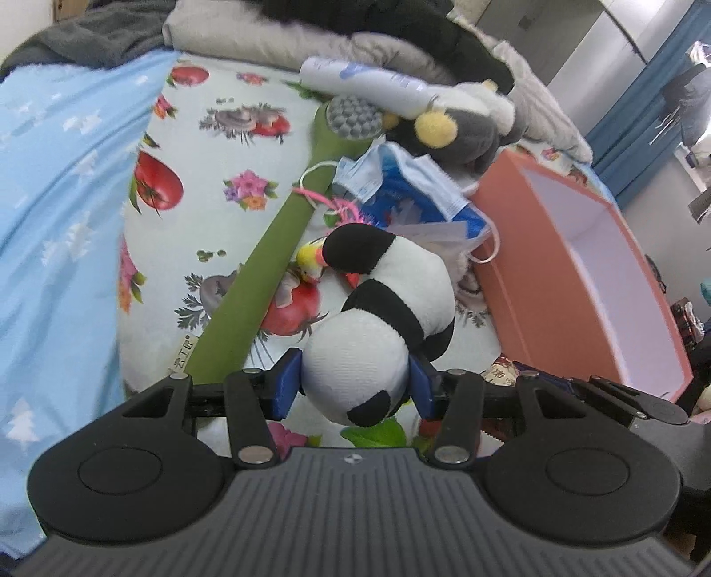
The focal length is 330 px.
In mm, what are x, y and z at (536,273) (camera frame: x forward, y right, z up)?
(298, 181, 6)

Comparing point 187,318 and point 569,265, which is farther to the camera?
point 569,265

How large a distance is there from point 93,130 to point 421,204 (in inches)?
15.91

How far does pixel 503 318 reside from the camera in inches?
13.19

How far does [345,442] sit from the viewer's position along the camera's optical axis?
0.748ft

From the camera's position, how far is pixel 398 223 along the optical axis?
336 mm

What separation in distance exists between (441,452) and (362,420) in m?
0.064

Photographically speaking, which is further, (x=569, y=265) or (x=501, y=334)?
(x=501, y=334)

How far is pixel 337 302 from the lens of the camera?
0.969 feet

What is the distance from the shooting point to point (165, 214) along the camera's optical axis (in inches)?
10.36

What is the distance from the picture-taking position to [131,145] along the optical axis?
0.943 ft

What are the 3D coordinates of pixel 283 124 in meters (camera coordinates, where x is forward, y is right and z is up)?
(0.407, -0.096, 0.208)

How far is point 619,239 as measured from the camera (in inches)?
17.20

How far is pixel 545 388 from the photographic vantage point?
8.6cm

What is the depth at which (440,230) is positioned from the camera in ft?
0.955

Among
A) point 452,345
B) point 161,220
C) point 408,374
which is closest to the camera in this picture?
point 408,374

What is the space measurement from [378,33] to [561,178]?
0.442 m

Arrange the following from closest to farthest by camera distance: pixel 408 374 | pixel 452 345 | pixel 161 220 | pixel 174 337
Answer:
pixel 408 374
pixel 174 337
pixel 161 220
pixel 452 345

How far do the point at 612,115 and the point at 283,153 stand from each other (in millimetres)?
2682

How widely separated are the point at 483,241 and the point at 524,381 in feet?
0.881

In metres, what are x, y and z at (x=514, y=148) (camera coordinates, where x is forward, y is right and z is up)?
(0.683, 0.379, 0.313)

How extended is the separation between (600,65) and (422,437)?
245.0cm

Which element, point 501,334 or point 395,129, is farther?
point 395,129
